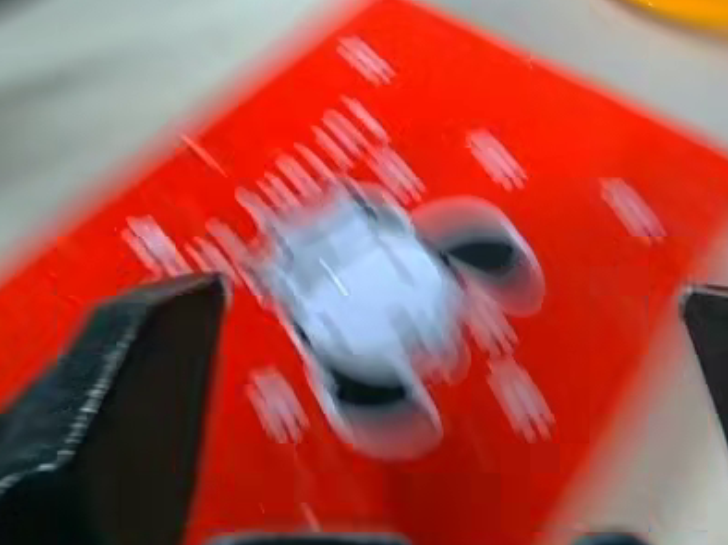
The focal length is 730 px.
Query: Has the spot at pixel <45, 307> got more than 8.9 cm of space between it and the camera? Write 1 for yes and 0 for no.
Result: 1
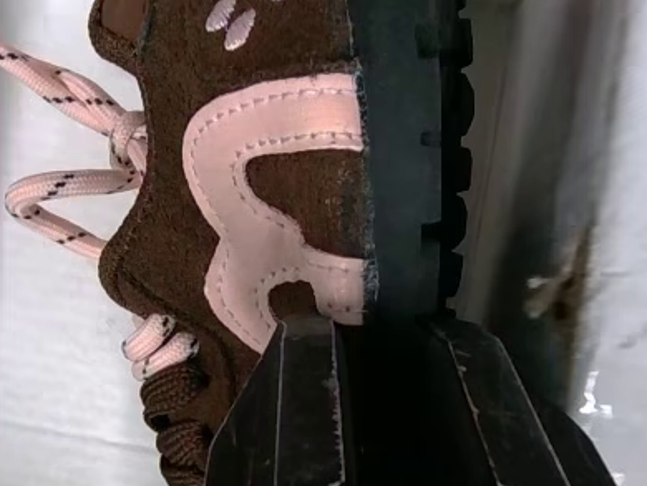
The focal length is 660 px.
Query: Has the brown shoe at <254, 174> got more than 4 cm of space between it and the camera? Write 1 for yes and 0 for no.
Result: 1
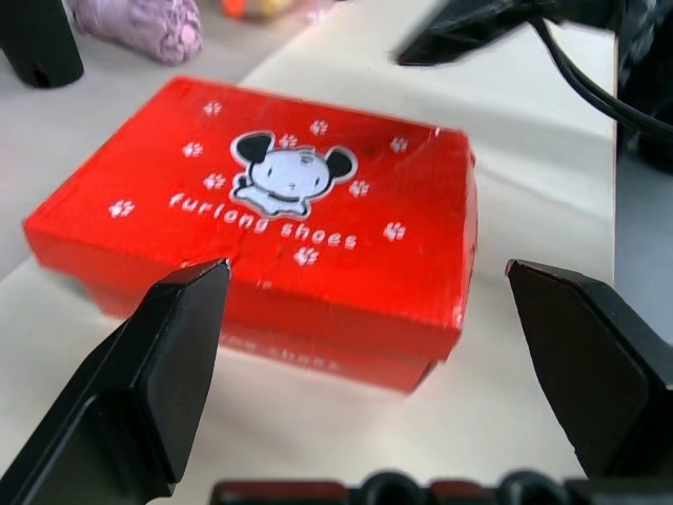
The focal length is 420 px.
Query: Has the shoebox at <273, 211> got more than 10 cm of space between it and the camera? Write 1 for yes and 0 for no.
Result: 1
